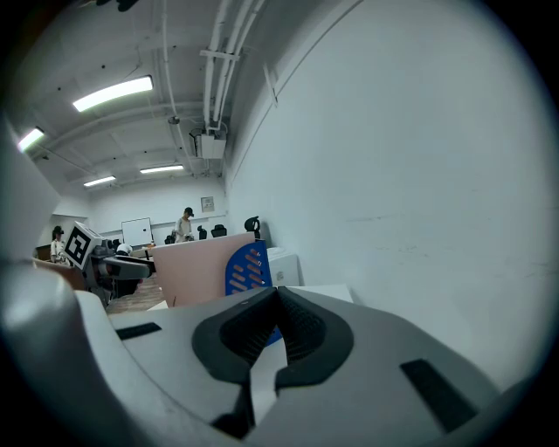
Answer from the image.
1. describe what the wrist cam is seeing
A fisheye view over dark gripper fingers of an indoor workspace with a pinkish panel, a blue slotted piece, a big white wall, ceiling lights and people in the background.
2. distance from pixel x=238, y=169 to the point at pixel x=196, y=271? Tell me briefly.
Best guess: 2.54 meters.
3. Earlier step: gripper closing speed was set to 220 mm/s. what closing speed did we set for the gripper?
The gripper closing speed was set to 220 mm/s.
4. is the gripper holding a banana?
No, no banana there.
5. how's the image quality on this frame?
It's a wide fisheye view with dark vignetted corners and a soft blur at the lower left.
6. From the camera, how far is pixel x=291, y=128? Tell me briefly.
0.82 meters, roughly.
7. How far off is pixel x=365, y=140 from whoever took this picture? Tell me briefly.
Maybe 0.42 meters.
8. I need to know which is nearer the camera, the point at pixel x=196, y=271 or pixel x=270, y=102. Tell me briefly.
Should be the point at pixel x=196, y=271.
